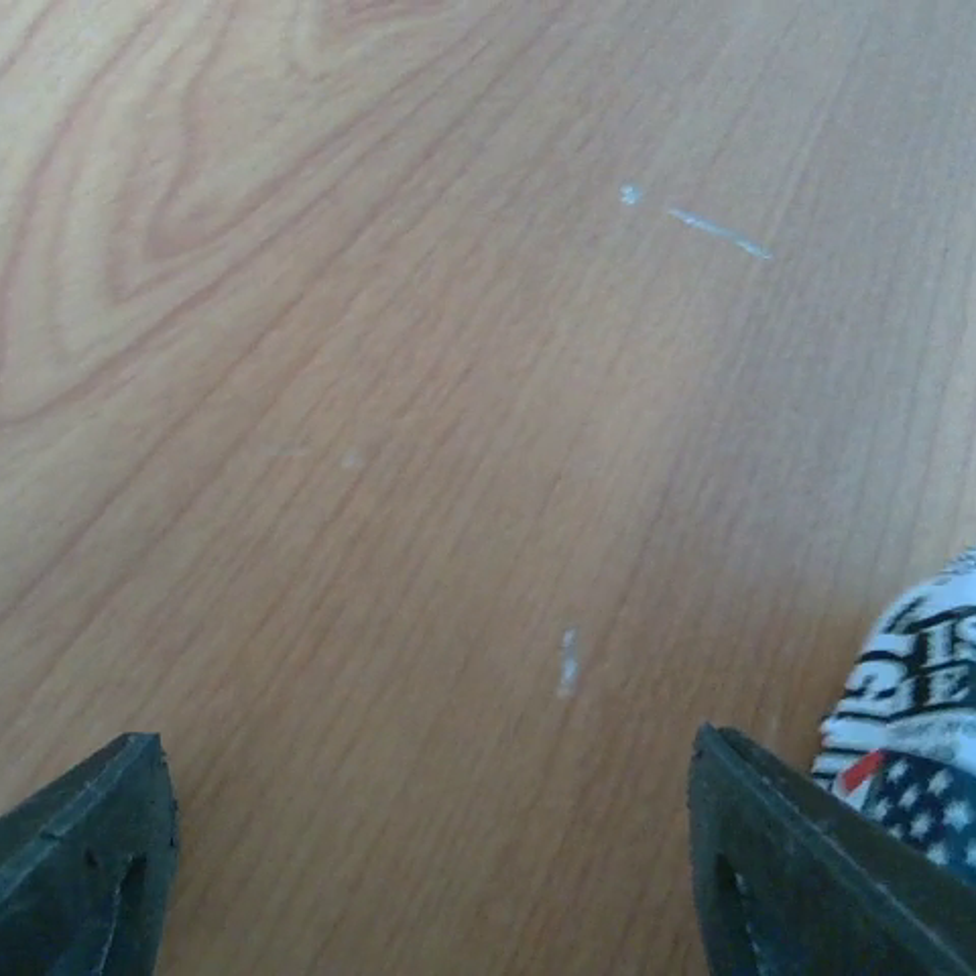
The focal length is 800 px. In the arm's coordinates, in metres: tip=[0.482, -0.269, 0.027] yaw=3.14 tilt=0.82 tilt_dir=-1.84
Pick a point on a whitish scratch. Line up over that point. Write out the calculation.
Whitish scratch: pixel (688, 218)
Where the gripper would land: (401, 782)
Error right in the image ~ 0.056 m
Error up in the image ~ 0.103 m
Image right, in the arm's axes = (cos(yaw), sin(yaw)) = (cos(3.14), sin(3.14)) = (-1.000, 0.002)
Image up, in the arm's axes = (-sin(yaw), cos(yaw)) = (-0.002, -1.000)
Move = error right * image right + error up * image up = 0.056 * (-1.000, 0.002) + 0.103 * (-0.002, -1.000) = (-0.056, -0.103) m
Goal = tip + move = (0.482, -0.269) + (-0.056, -0.103) = (0.426, -0.372) m
Distance to move = sqrt((-0.056)**2 + (-0.103)**2) = 0.117 m
Lined up to begin with (within 0.02 m)? 0.117 >= 0.02, so no
